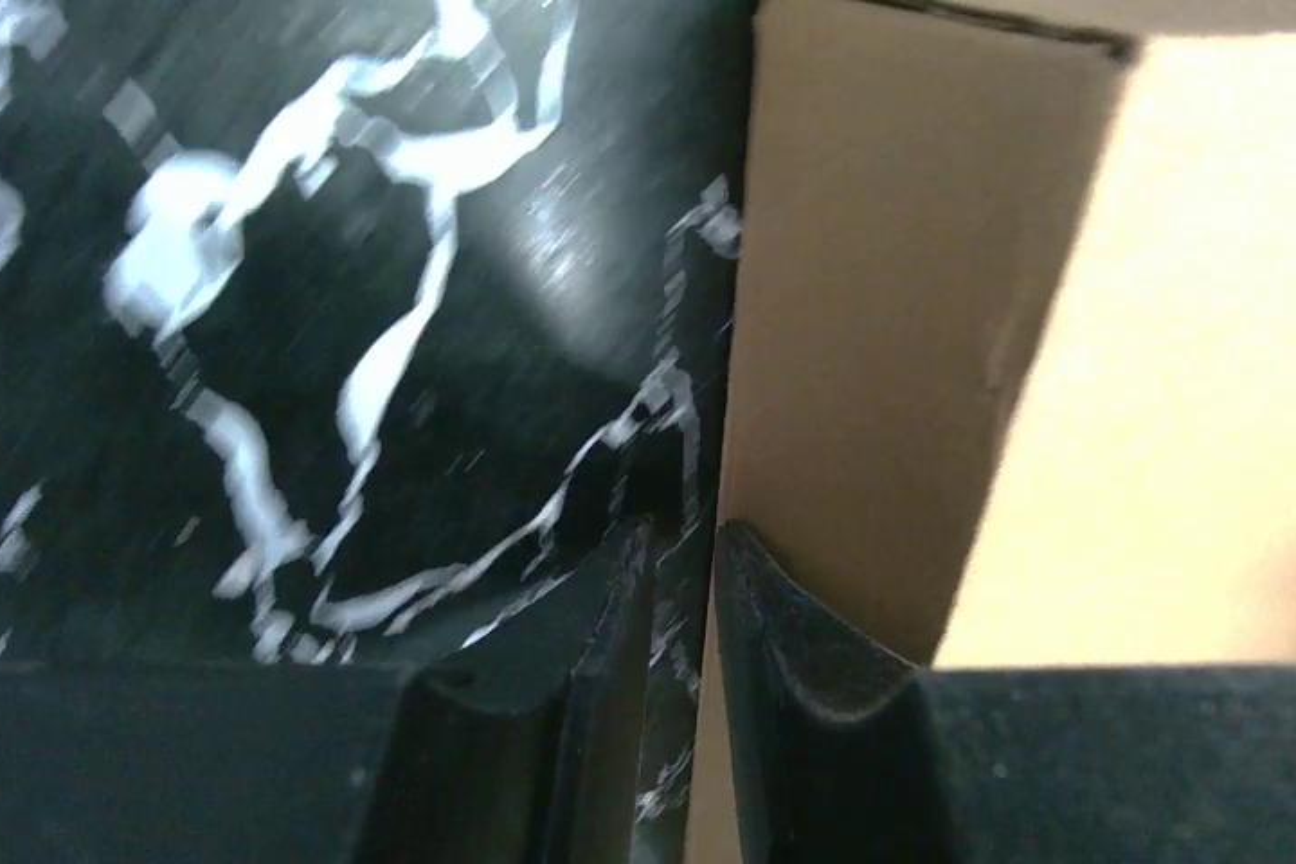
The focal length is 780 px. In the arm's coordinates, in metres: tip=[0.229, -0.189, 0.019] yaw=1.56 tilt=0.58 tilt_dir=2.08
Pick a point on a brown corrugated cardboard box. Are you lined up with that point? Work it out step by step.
Brown corrugated cardboard box: at (980, 135)
Where the gripper would land: (670, 520)
Gap right in the image ≈ 0.013 m
Gap up in the image ≈ 0.079 m
Image right, in the arm's axes = (cos(yaw), sin(yaw)) = (cos(1.56), sin(1.56)) = (0.011, 1.000)
Image up, in the arm's axes = (-sin(yaw), cos(yaw)) = (-1.000, 0.011)
Move = gap right * image right + gap up * image up = 0.013 * (0.011, 1.000) + 0.079 * (-1.000, 0.011) = (-0.079, 0.014) m
Goal = tip + move = (0.229, -0.189) + (-0.079, 0.014) = (0.150, -0.175) m
Length of the move = sqrt((-0.079)^2 + 0.014^2) = 0.080 m
Lined up (within 0.02 m)? 0.080 >= 0.02, so no
